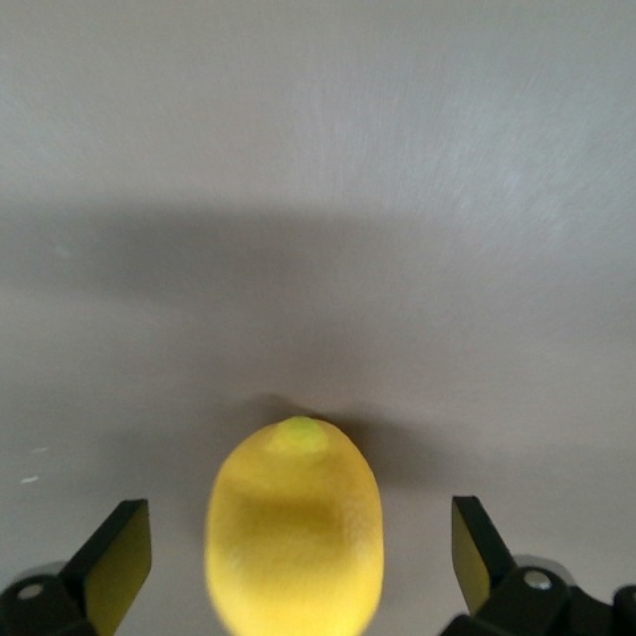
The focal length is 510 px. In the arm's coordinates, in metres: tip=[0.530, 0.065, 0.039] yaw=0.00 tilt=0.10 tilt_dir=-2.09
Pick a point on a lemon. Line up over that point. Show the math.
Lemon: at (294, 542)
Where the gripper would land: (300, 506)
Error right in the picture ~ -0.001 m
Error up in the picture ~ -0.007 m
Picture right, in the arm's axes = (cos(yaw), sin(yaw)) = (cos(0.00), sin(0.00)) = (1.000, 0.000)
Picture up, in the arm's axes = (-sin(yaw), cos(yaw)) = (0.000, 1.000)
Move = error right * picture right + error up * picture up = -0.001 * (1.000, 0.000) + (-0.007) * (0.000, 1.000) = (-0.001, -0.007) m
New position = tip + move = (0.530, 0.065) + (-0.001, -0.007) = (0.529, 0.058) m
Length of the move = sqrt((-0.001)**2 + (-0.007)**2) = 0.007 m
Lined up before moving (within 0.02 m)? 0.007 < 0.02, so yes
